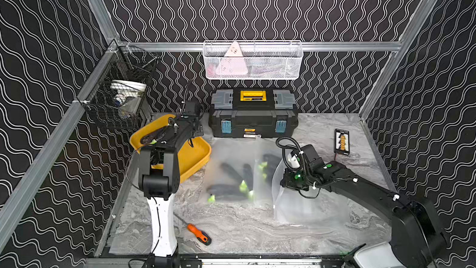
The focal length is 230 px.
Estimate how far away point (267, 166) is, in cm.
100.2
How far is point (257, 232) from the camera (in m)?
0.845
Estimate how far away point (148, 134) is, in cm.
108.6
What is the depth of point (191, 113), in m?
0.837
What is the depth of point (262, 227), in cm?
85.7
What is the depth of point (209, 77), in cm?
94.2
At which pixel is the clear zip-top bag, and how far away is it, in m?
(228, 178), 0.975 m
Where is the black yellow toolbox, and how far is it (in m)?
(245, 114), 0.999 m
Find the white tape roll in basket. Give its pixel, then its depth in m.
(122, 88), 0.807 m
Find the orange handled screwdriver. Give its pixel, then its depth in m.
(204, 237), 0.804 m
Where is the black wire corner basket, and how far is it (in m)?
(117, 91), 0.907 m
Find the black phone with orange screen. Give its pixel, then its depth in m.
(341, 137), 1.109 m
